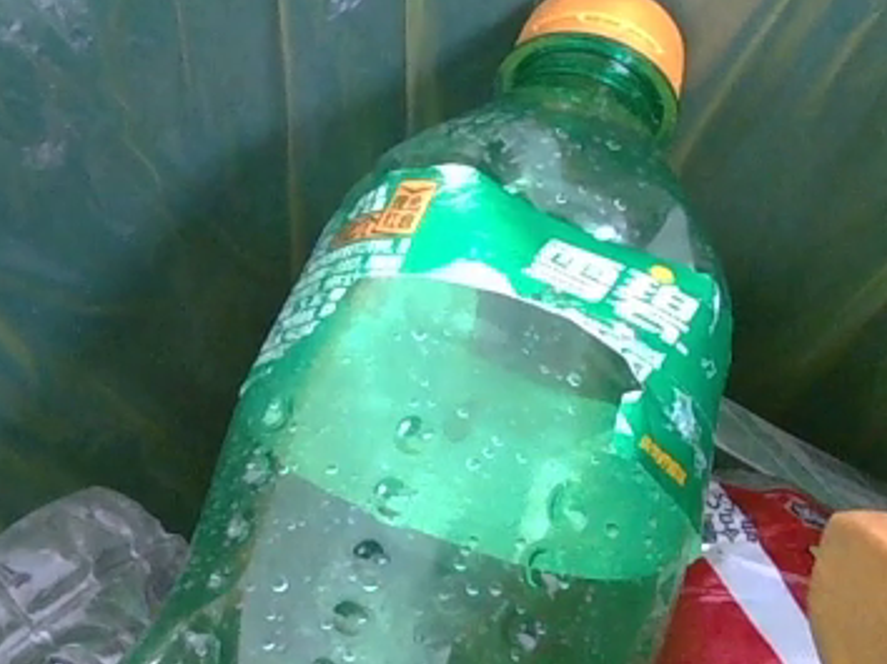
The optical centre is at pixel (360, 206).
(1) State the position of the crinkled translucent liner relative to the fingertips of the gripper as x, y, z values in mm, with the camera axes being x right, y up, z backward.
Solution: (-53, 51, -83)
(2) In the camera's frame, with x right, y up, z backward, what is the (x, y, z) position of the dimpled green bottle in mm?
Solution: (15, -28, -107)
